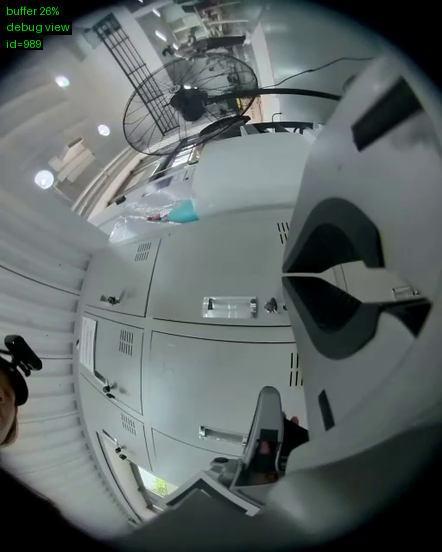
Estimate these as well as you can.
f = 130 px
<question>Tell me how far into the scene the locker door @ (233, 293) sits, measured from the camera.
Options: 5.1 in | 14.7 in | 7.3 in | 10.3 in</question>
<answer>10.3 in</answer>
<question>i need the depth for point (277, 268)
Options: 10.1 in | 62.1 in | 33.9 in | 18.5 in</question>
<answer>10.1 in</answer>
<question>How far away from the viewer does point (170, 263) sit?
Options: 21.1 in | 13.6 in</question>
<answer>13.6 in</answer>
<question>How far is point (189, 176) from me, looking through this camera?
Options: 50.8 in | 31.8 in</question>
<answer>50.8 in</answer>
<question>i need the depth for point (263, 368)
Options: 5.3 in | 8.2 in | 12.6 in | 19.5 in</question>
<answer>8.2 in</answer>
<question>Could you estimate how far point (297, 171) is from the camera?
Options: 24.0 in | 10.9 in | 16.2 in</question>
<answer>10.9 in</answer>
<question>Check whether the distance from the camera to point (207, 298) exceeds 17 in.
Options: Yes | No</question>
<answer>No</answer>
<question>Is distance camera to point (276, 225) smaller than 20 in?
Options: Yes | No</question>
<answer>Yes</answer>
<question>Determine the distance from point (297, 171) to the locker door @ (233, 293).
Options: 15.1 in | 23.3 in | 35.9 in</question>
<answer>15.1 in</answer>
